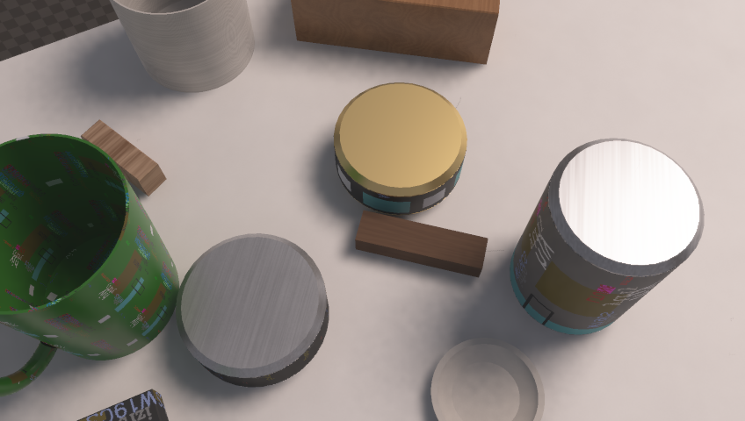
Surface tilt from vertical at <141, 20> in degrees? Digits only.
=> 0
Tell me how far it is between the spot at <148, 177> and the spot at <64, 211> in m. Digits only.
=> 0.06
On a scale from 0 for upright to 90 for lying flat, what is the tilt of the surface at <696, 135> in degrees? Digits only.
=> 90
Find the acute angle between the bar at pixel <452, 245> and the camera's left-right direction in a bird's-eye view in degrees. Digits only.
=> 14
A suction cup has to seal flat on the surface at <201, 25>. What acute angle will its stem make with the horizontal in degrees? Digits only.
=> 0
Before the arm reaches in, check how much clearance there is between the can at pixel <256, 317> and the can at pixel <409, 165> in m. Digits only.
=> 0.05
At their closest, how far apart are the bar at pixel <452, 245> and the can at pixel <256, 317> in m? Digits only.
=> 0.03
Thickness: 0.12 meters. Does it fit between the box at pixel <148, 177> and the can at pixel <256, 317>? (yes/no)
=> No.
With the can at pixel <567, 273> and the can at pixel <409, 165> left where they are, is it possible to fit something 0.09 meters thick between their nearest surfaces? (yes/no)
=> No.
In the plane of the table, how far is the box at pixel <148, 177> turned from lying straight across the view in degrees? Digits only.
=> 38
